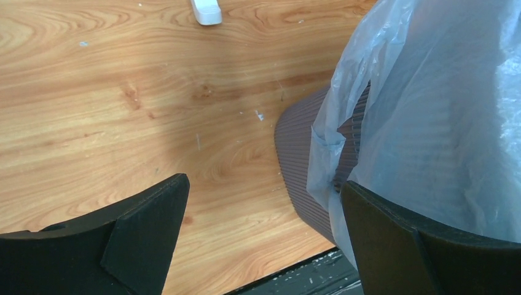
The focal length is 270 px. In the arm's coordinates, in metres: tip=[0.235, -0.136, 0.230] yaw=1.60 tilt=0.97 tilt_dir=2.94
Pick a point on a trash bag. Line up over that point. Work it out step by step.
Trash bag: at (456, 152)
Where the gripper would land: (213, 171)
Error right in the picture ≈ 0.068 m
Error up in the picture ≈ 0.018 m
Picture right, in the arm's axes = (cos(yaw), sin(yaw)) = (cos(1.60), sin(1.60)) = (-0.029, 1.000)
Picture up, in the arm's axes = (-sin(yaw), cos(yaw)) = (-1.000, -0.029)
Move = error right * picture right + error up * picture up = 0.068 * (-0.029, 1.000) + 0.018 * (-1.000, -0.029) = (-0.020, 0.067) m
Goal = tip + move = (0.235, -0.136) + (-0.020, 0.067) = (0.215, -0.069) m
Length of the move = sqrt((-0.020)^2 + 0.067^2) = 0.070 m
Lined up already (within 0.02 m)? 0.070 >= 0.02, so no
